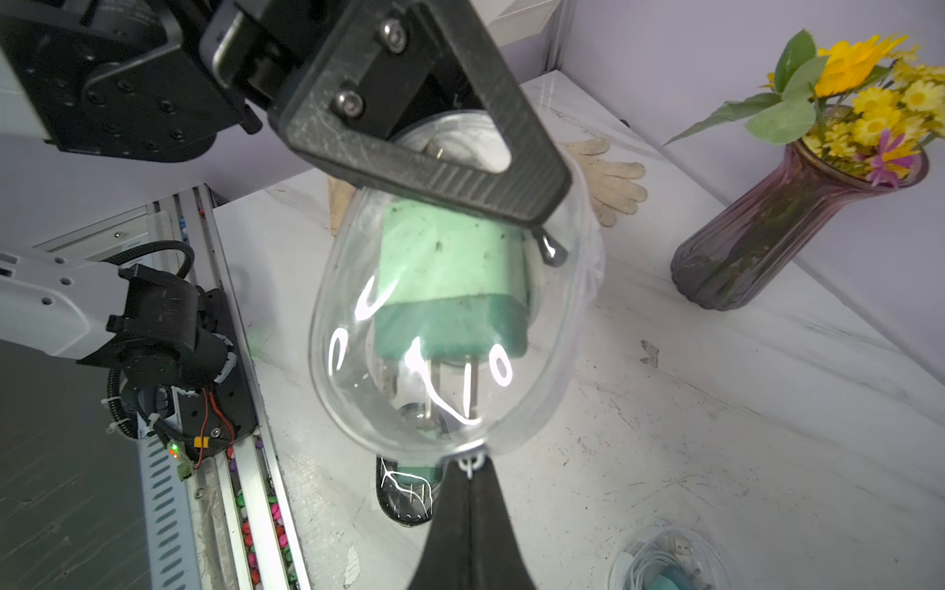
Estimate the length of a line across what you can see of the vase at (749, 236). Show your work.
True size ≈ 20.2 cm
Edge pixels: (679, 290), (837, 170)
Apparent size = √((837 − 679)² + (290 − 170)²) = 198 px
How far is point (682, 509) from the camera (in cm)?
34.0
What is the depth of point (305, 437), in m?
0.372
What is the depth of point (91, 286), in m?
0.267
